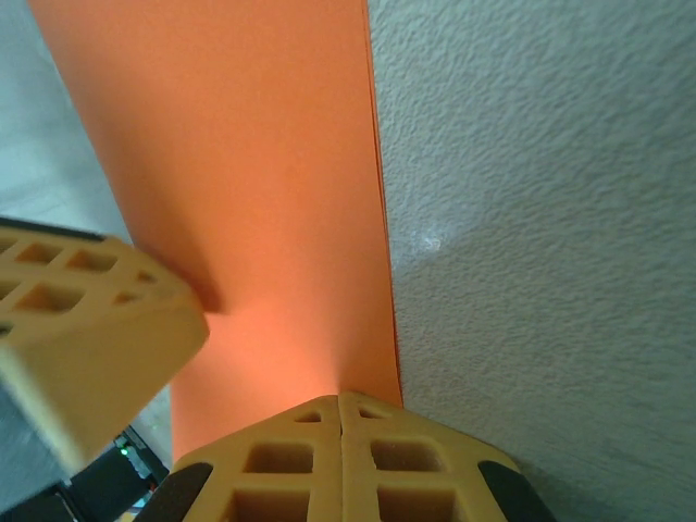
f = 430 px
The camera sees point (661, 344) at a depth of 4 cm.
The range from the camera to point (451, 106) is 4 cm.
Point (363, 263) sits 7 cm from the camera.
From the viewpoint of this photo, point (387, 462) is 7 cm away.
